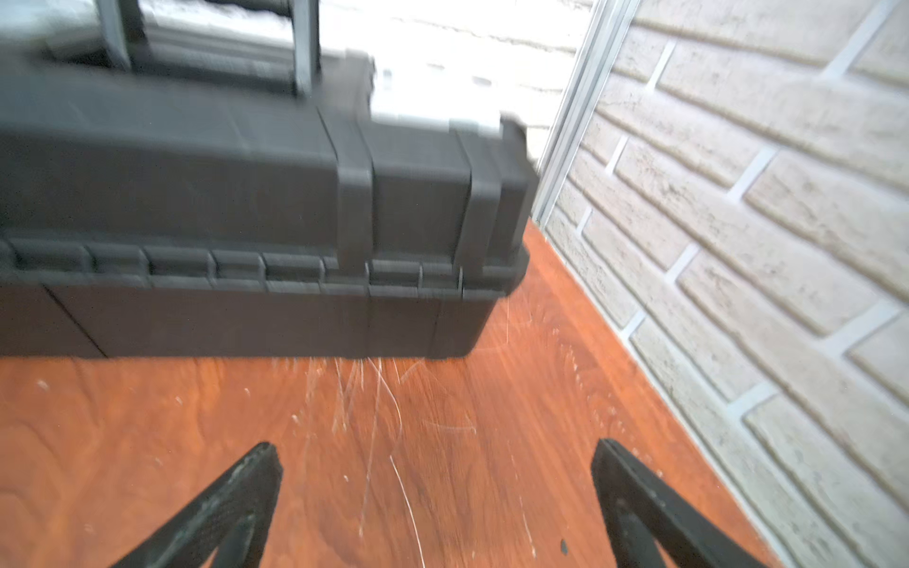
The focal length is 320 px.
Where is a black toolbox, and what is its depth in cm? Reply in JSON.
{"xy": [219, 221], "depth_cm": 16.2}
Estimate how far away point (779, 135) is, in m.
0.235
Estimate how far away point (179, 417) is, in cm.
21.1
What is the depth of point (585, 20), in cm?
39.4
